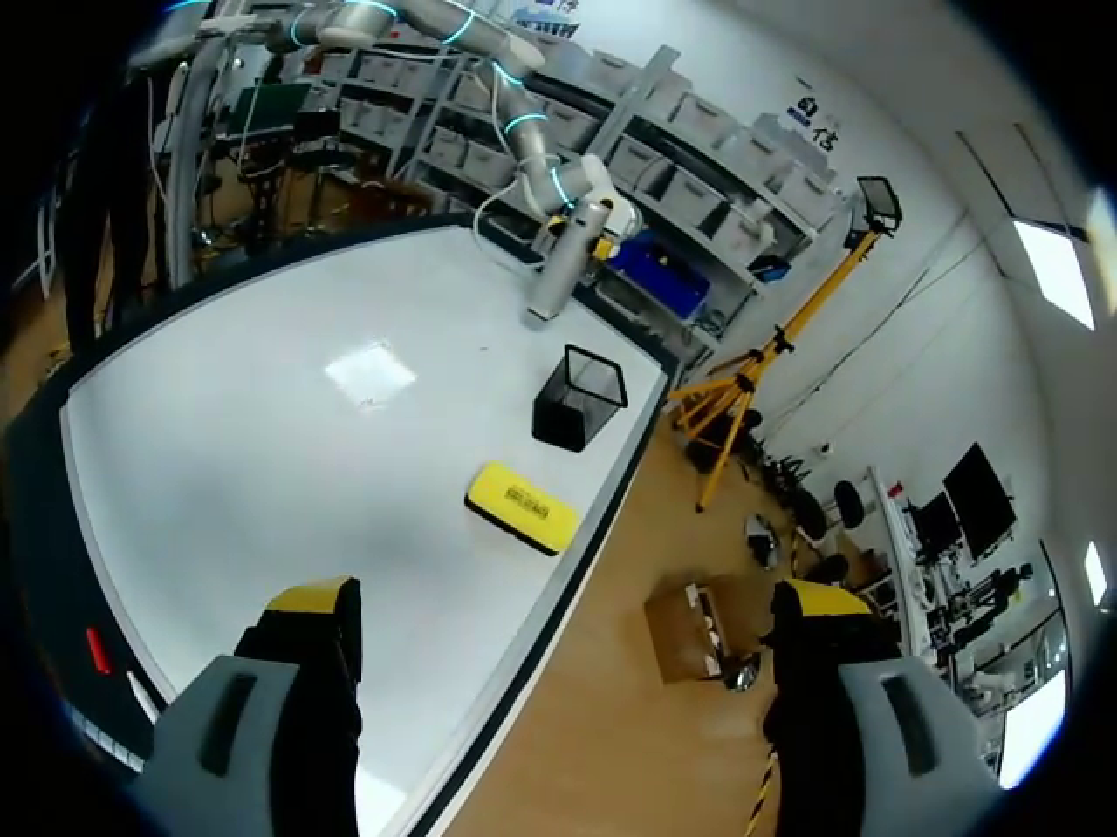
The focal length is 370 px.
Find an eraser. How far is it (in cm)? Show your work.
Position in the image: (522, 506)
Edges: (473, 477), (572, 539)
Span in the image = sqrt((572 - 473)^2 + (539 - 477)^2) = 117 px
True span ≈ 11.5 cm
Distance = focal length * true span / span in the image = 370 * 11.5 / 117 = 36.4 cm
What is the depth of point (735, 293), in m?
2.038
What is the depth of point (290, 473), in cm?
26.6
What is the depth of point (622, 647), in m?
1.117
